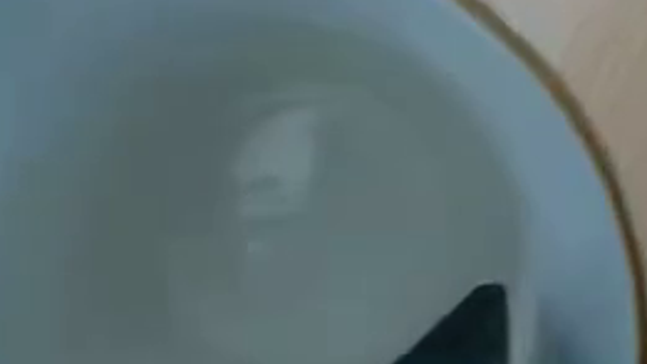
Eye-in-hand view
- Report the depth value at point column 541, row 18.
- approx. 19.7 cm
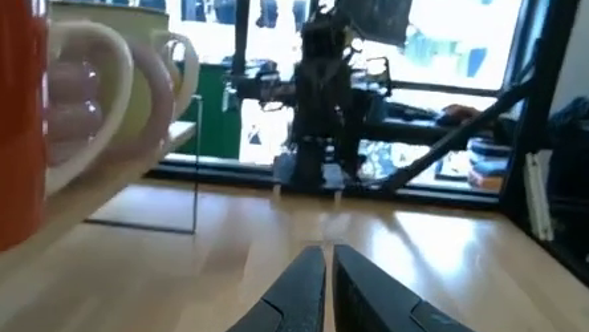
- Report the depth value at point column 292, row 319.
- approx. 6.6 cm
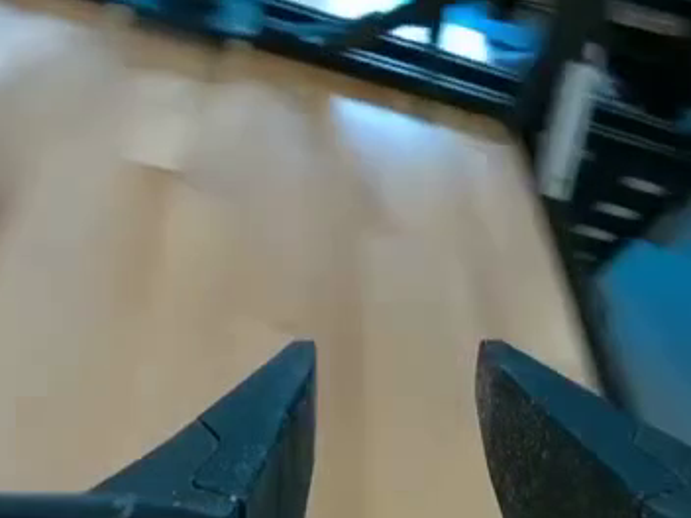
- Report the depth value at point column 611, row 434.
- approx. 7.2 cm
